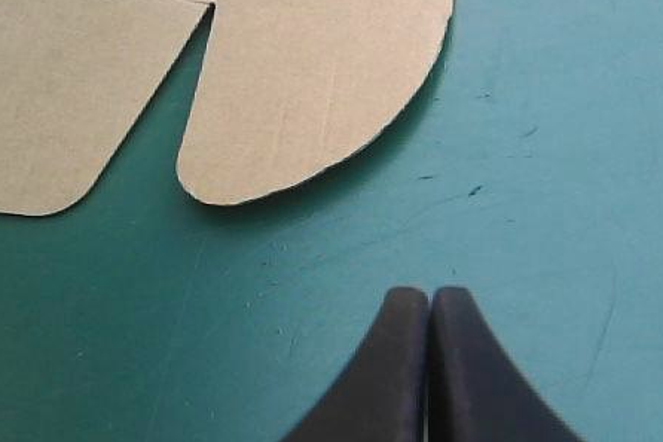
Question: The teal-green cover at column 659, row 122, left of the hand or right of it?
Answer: Confirmed: right.

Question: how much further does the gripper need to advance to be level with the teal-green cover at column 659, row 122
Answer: 14.7 cm in the pointing direction.

